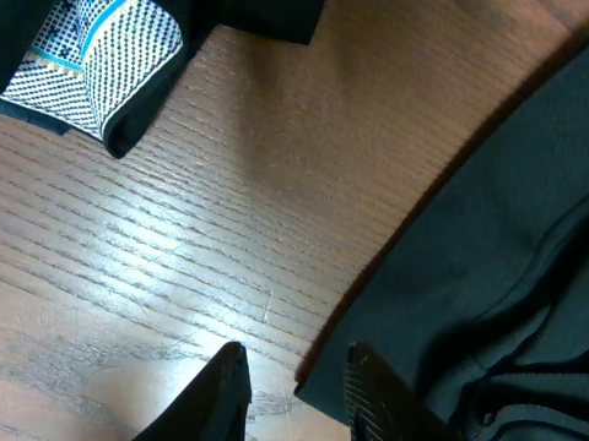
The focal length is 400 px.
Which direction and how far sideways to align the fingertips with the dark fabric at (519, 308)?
Right: 4.2 inches.
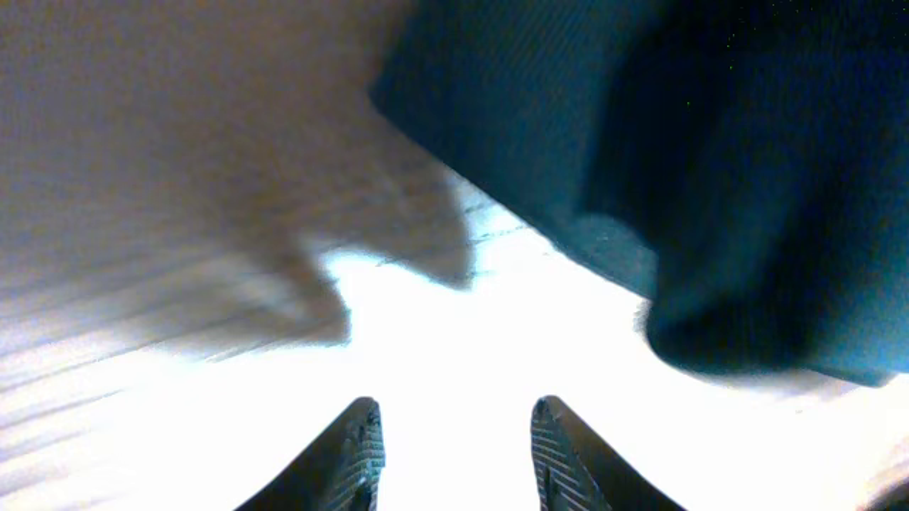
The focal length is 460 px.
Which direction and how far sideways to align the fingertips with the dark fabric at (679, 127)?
Right: 2.0 inches.
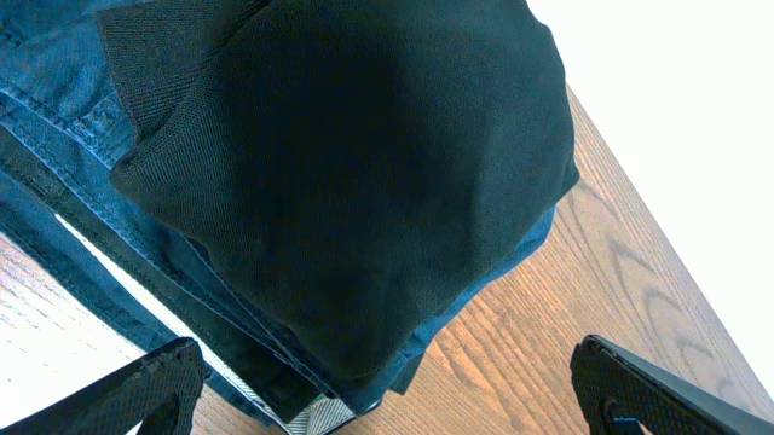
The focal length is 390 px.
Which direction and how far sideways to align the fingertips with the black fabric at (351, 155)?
Left: 0.6 inches.
